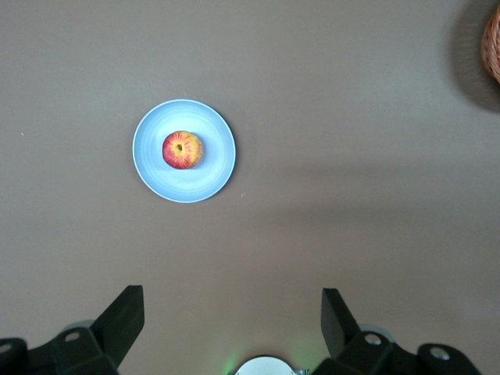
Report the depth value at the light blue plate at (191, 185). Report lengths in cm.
61.4
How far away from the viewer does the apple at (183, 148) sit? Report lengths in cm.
54.6
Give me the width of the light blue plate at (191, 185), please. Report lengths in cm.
19.7
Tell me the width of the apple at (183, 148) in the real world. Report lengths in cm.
7.1
